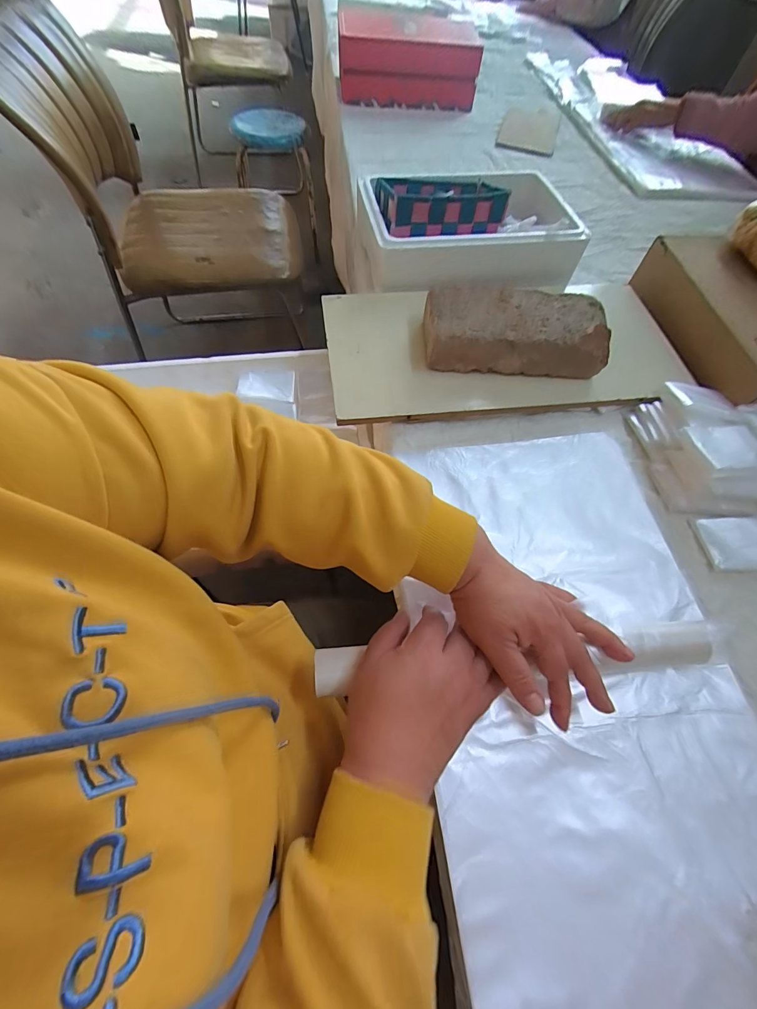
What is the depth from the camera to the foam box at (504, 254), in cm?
62.9
